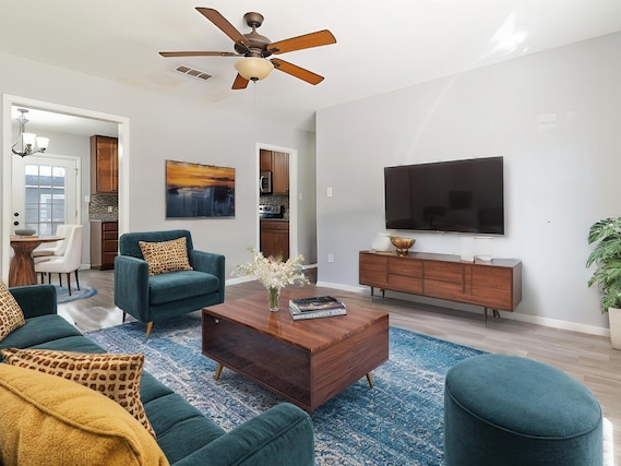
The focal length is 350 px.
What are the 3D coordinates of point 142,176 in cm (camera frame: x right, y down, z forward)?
(-205, -69, 428)

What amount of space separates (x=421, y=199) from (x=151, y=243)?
298 cm

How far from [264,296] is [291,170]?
12.8ft

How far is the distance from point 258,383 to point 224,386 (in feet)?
1.18

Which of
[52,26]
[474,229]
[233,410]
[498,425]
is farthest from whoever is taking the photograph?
[474,229]

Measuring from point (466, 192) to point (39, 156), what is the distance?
702 cm

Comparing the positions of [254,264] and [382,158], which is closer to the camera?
[254,264]

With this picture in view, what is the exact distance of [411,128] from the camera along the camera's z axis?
13.8 ft

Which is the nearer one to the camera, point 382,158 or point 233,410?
point 233,410

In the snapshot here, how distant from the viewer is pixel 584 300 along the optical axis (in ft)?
10.4

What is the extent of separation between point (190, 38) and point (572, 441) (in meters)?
3.58

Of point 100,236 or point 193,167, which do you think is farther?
point 100,236

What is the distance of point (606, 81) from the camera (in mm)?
3039

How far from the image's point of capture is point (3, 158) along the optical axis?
3.35m

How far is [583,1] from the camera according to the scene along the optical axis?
2530 millimetres

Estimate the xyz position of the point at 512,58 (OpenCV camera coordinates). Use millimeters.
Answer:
(1996, -1727, 3460)

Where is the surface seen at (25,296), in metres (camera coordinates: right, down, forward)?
(-1.82, 0.40, 2.24)

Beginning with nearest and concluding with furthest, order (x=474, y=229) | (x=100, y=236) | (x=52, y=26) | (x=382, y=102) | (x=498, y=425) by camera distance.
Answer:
(x=498, y=425) < (x=52, y=26) < (x=474, y=229) < (x=382, y=102) < (x=100, y=236)

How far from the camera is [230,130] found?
17.1 feet

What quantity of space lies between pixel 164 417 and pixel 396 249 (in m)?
3.30

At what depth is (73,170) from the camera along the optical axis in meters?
6.64

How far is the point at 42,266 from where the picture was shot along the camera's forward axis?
4.62 metres

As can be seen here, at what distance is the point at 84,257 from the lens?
661 centimetres
